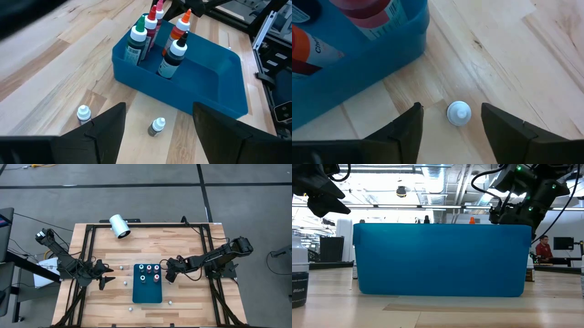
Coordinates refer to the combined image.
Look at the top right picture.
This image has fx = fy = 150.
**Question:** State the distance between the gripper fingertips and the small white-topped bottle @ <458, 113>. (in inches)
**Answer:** 0.3

